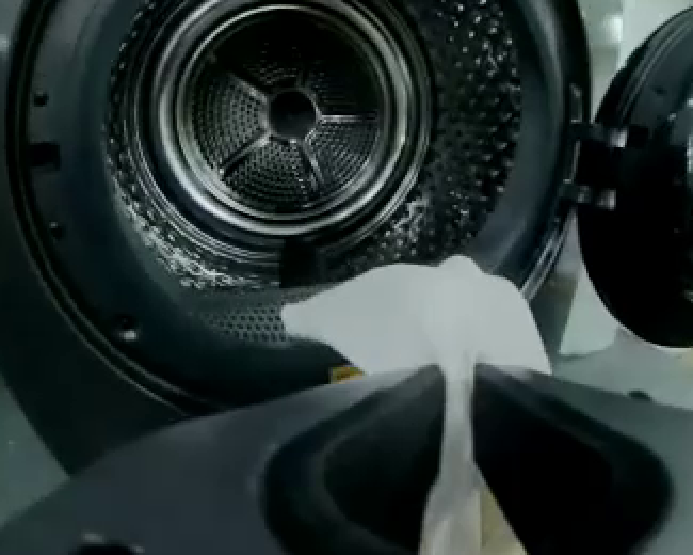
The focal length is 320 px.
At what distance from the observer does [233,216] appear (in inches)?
25.40

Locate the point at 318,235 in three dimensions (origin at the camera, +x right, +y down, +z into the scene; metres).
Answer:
(-0.060, -0.086, 0.695)

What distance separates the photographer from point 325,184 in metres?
0.676

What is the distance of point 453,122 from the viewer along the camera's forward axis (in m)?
0.561

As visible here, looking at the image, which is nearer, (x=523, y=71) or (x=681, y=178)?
(x=681, y=178)

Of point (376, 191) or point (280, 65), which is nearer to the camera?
point (280, 65)

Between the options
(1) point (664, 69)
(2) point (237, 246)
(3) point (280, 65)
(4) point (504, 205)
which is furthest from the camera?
(2) point (237, 246)

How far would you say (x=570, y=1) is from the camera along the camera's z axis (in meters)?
0.175

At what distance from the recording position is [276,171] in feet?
2.093

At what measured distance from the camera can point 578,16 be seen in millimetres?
181

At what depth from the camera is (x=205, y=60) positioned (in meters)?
0.508

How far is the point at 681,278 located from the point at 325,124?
2.132 ft

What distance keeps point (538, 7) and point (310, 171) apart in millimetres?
529

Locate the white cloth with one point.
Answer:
(410, 319)

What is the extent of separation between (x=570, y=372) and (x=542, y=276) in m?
0.445

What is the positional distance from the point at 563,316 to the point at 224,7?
75.7 cm

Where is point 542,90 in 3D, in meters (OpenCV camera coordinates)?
(0.183, -0.181, 0.237)

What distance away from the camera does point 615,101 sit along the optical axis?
205mm
